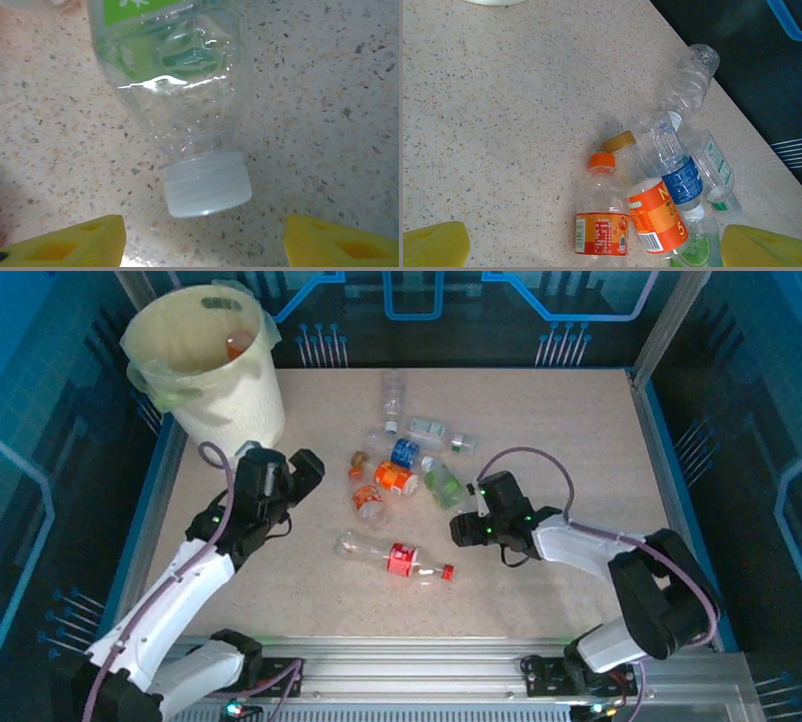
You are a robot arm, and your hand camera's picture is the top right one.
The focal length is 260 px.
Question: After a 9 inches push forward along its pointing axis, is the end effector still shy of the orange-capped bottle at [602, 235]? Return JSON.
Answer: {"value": false}

